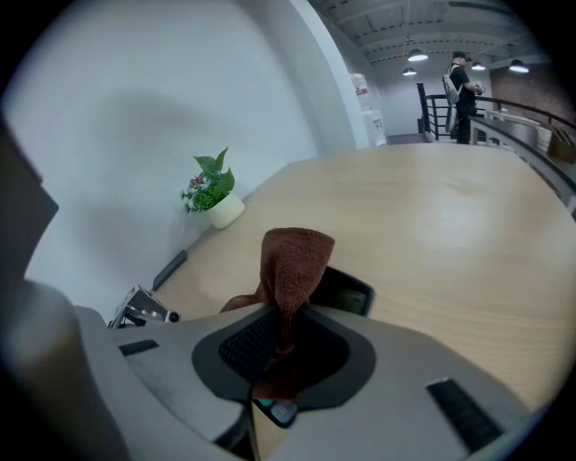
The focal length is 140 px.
(1) Estimate the extra distance from the camera to point (232, 202) compared with the cloth at (293, 259). I need it in centimeters. Return JSON.
Solution: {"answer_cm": 33}
(2) How far is the calculator at (345, 293) from where the picture was taken (centimeters)? Return JSON.
Solution: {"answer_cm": 11}
(3) What is the depth value of point (286, 295) (centimeters)? Return JSON.
Solution: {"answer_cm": 10}
(4) How far away does point (402, 305) sit from the point where this was shot (centimeters)? Return JSON.
Solution: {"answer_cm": 11}
(5) depth of point (317, 133)
I need it in centimeters. Return JSON.
Solution: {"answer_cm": 97}
